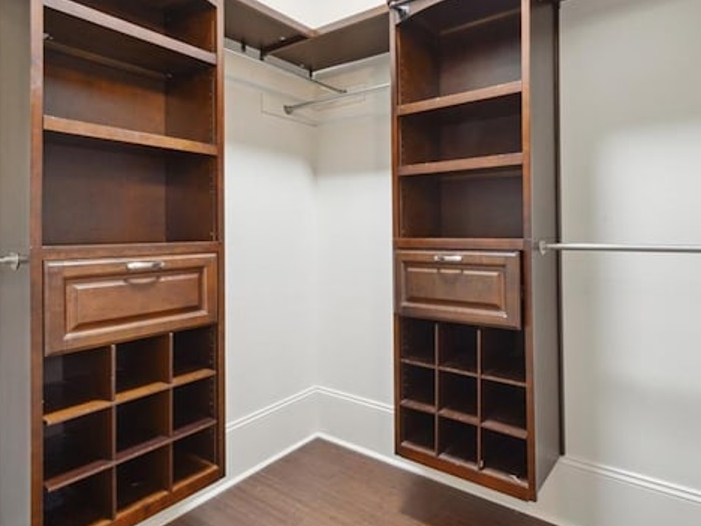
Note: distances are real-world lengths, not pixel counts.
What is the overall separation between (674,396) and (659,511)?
18.1 inches

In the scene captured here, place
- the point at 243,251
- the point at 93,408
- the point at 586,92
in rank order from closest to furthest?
1. the point at 93,408
2. the point at 586,92
3. the point at 243,251

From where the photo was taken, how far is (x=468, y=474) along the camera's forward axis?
1711mm

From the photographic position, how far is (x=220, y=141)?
1732 mm

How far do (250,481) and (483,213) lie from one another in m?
1.77

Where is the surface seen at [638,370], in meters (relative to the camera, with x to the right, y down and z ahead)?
(1.17, 0.44, 1.70)

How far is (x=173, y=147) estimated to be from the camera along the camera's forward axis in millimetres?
1633

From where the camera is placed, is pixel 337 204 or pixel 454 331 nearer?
pixel 454 331

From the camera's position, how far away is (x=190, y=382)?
5.91 ft

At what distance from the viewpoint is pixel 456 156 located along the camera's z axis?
2032 millimetres

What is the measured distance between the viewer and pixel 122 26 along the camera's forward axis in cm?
149

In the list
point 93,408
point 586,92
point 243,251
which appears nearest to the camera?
point 93,408

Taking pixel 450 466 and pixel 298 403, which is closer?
pixel 450 466

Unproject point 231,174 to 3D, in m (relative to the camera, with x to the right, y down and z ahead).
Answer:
(-0.60, -0.45, 2.28)

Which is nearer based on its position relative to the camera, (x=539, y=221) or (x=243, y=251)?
(x=539, y=221)

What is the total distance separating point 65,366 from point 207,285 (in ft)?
1.88

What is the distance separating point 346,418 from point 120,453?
1346 millimetres

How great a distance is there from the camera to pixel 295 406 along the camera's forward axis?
105 inches

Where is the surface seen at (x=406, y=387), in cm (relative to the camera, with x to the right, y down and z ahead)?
(25, 54, 193)

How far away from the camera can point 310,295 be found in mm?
2769

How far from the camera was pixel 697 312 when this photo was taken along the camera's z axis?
1563 millimetres

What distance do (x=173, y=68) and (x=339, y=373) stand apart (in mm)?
1825

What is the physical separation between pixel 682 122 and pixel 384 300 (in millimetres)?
1607
